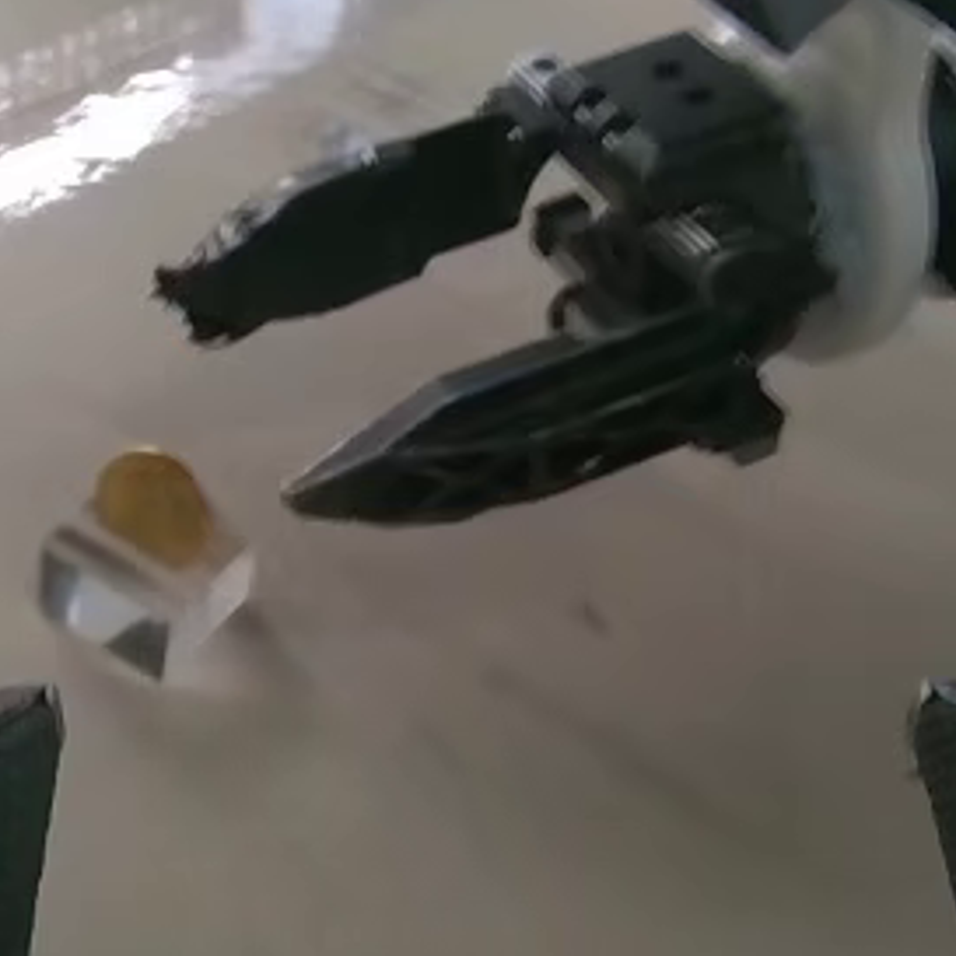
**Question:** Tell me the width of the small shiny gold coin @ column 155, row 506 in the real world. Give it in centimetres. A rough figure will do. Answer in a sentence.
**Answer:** The small shiny gold coin @ column 155, row 506 is approximately 2 centimetres in width.

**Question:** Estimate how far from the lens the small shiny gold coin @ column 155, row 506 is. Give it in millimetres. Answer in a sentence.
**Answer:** The distance between the lens and the small shiny gold coin @ column 155, row 506 is 247 millimetres.

